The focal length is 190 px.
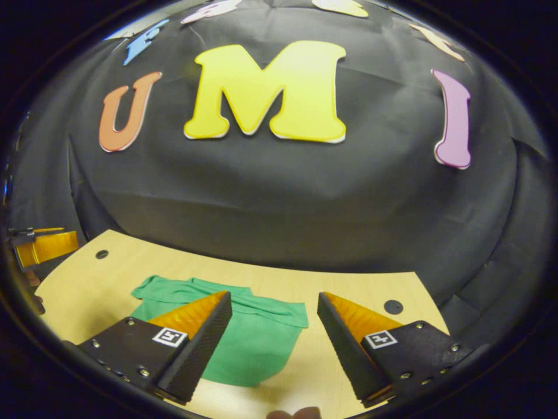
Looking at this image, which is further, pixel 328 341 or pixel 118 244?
pixel 118 244

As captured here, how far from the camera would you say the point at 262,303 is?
1.093 feet

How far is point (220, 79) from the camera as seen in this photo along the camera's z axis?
12.07 inches

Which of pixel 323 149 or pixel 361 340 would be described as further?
pixel 323 149

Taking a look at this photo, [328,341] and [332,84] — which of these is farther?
[332,84]

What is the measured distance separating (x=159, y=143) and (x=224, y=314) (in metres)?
0.457

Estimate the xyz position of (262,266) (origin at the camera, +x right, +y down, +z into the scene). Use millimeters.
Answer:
(-43, 168, 467)

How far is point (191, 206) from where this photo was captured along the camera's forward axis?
421mm

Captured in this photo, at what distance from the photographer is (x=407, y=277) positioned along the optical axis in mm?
418

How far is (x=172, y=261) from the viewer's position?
43.6 centimetres

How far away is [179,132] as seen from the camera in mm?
359

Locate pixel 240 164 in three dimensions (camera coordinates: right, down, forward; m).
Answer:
(-0.080, -0.105, 0.371)

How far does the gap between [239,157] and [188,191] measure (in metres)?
0.156

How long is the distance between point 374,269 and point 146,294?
590 millimetres

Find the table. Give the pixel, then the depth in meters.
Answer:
(344,285), 0.406 meters

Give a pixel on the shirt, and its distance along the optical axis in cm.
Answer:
[246, 338], 24.3 cm

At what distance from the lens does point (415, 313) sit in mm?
283

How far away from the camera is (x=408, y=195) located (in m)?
0.344

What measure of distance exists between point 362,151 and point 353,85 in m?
0.169
